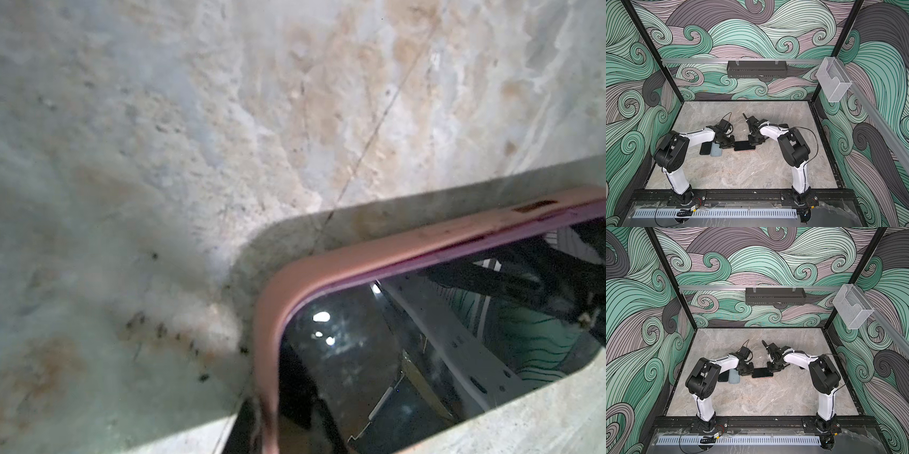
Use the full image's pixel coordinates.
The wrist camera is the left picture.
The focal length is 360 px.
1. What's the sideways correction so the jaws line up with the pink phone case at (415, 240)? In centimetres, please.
Looks like 3.6 centimetres to the right.
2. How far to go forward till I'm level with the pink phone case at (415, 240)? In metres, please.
I'd say 0.019 metres.
